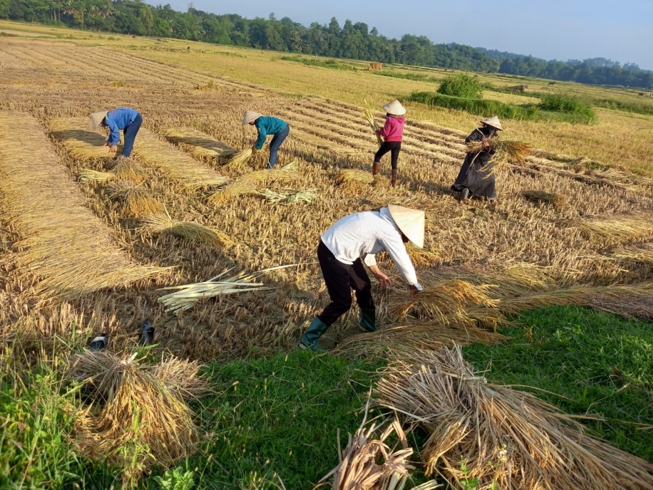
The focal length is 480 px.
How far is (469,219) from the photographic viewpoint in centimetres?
757

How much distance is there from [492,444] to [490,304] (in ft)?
6.64

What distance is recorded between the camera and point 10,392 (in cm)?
238

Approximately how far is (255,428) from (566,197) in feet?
26.8

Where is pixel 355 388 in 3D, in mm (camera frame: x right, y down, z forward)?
(193, 955, 3214)

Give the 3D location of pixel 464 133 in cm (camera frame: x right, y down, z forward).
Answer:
(420, -340, 1476)

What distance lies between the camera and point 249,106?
16.6 m

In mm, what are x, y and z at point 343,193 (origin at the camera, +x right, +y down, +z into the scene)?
(279, -871, 8132)

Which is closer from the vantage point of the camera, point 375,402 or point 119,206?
point 375,402

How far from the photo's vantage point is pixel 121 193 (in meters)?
6.68

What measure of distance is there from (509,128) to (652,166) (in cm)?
503

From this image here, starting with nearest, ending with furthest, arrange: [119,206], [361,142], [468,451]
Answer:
[468,451]
[119,206]
[361,142]

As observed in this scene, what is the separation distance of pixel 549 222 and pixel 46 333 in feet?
22.9

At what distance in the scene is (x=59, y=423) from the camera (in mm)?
2450

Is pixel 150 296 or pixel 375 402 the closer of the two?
pixel 375 402

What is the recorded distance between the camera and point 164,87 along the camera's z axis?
2012cm

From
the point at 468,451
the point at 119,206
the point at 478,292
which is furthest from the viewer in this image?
the point at 119,206

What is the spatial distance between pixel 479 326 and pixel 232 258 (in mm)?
2751

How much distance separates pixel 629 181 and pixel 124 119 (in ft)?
34.3

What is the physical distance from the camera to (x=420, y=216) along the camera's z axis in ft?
11.6

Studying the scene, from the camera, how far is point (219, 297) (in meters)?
4.50

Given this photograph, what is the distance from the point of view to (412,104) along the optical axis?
20.5 metres

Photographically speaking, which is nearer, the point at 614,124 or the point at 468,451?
the point at 468,451
